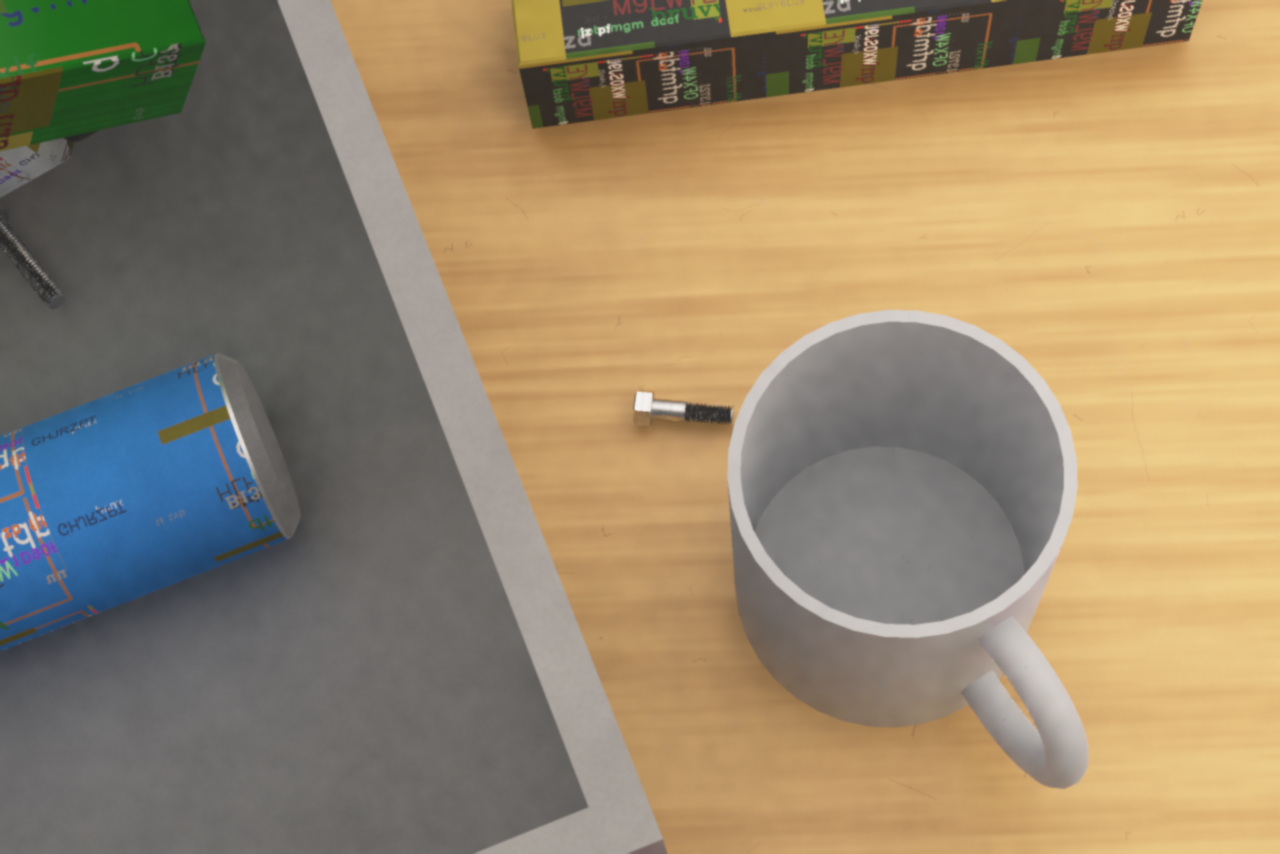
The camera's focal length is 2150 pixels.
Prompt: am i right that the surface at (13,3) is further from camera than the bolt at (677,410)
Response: Nope.

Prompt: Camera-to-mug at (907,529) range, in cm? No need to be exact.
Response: 58 cm.

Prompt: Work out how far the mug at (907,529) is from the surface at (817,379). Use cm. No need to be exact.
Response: 7 cm.

